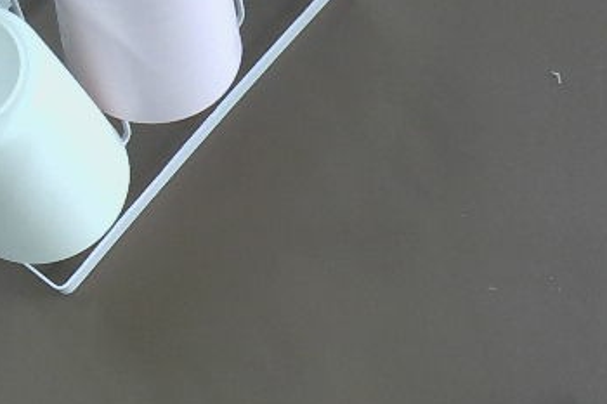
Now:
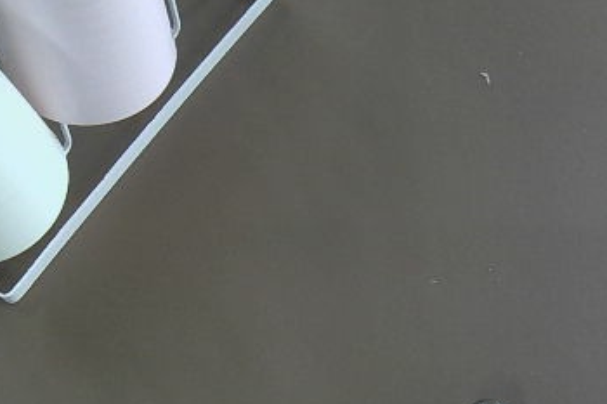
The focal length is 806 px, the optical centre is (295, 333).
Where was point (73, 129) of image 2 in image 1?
[135, 125]
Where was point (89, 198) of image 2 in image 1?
[146, 191]
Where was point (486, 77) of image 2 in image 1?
[557, 76]
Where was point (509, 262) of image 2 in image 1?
[571, 272]
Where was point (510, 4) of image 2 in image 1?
[587, 0]
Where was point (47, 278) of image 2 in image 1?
[102, 270]
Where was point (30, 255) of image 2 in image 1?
[86, 252]
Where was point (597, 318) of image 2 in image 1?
out of view
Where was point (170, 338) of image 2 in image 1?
[222, 336]
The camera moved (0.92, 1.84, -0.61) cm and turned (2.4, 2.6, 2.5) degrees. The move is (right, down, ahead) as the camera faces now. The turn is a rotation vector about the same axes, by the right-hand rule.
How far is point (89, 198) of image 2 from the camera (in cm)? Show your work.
Same point in image 1: (146, 191)
Lens distortion: small
With the camera's turn undone = (146, 191) rotated by (-2.4, -2.6, -2.5) degrees = (104, 232)
Disparity in y = 232 - 198 = 34 px
Pixels from centre = 232 - 333 = -101 px
Depth = (focal length * move down - pixels from centre * move ahead) / disparity = (806 * 1.84 - (-101) * (-0.61)) / 34 = (1483.04 - 61.61) / 34 = 1421.43 / 34 = 41.8 cm
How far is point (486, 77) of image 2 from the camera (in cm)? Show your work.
Same point in image 1: (557, 76)
Lens distortion: small
With the camera's turn undone = (557, 76) rotated by (-2.4, -2.6, -2.5) degrees = (504, 106)
Disparity in y = 106 - 77 = 29 px
Pixels from centre = 106 - 333 = -227 px
Depth = (focal length * move down - pixels from centre * move ahead) / disparity = (806 * 1.84 - (-227) * (-0.61)) / 29 = (1483.04 - 138.47) / 29 = 1344.57 / 29 = 46.4 cm
